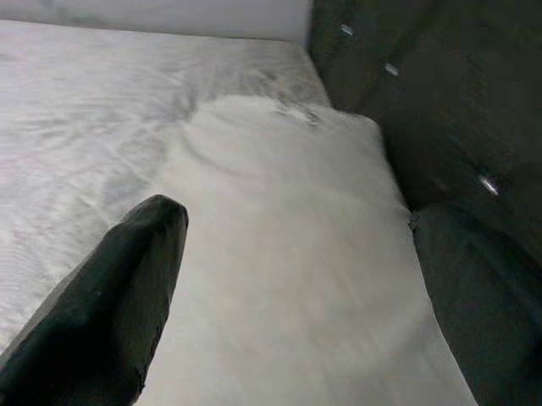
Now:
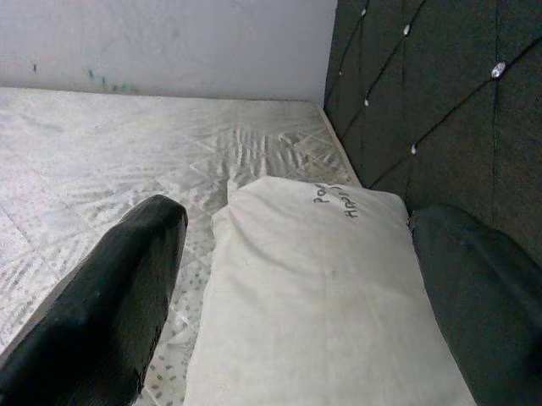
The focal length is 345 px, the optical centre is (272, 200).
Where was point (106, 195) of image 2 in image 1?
[55, 123]
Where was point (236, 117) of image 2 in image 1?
[209, 53]
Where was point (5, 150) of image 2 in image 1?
out of view
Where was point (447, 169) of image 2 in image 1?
[424, 78]
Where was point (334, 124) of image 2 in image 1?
[314, 63]
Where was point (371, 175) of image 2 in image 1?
[347, 108]
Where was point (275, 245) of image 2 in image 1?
[223, 153]
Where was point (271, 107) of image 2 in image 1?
[248, 45]
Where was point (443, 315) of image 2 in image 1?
on the gripper
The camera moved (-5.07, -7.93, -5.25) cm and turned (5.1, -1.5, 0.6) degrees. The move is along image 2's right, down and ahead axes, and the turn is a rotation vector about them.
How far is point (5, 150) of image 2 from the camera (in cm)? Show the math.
In image 1: out of view, so can't triangulate
Depth ≈ 90.4 cm
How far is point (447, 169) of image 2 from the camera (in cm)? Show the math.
In image 1: (424, 78)
Lens distortion: small
With the camera's turn undone = (424, 78) rotated by (-5.1, 1.5, -0.6) degrees = (429, 109)
Parallax in y = 109 - 169 = -60 px
Pixels from centre = 109 - 200 = -91 px
Depth = (focal length * move down - pixels from centre * move ahead) / parallax = (345 * (-7.93) - (-91) * (-5.25)) / (-60) = (-2735.85 - 477.75) / (-60) = -3213.6 / (-60) = 53.6 cm
